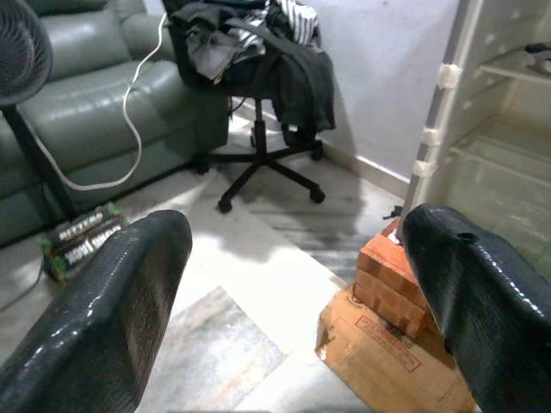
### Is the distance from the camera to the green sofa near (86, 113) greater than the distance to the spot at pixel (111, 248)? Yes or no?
Yes

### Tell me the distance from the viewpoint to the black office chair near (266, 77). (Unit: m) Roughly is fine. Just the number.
0.96

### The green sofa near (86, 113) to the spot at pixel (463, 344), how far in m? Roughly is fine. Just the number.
1.14

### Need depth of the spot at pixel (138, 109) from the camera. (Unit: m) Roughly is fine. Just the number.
1.09

